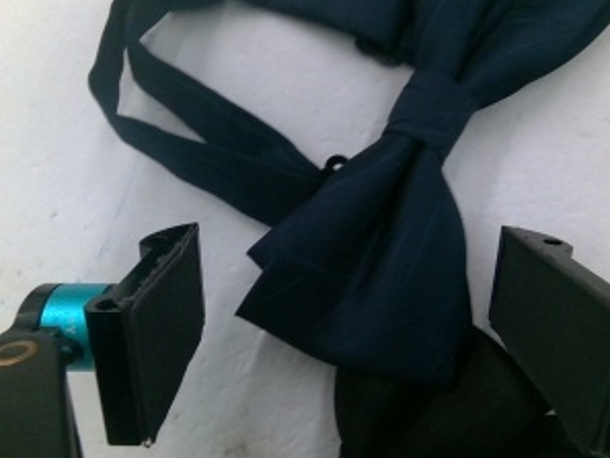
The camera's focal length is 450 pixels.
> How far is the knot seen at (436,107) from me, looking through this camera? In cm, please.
About 9.8 cm
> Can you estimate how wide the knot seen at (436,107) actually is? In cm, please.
About 1.6 cm
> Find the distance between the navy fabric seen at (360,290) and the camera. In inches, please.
About 3.9 in
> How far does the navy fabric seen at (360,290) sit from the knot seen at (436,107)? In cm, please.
About 4.4 cm
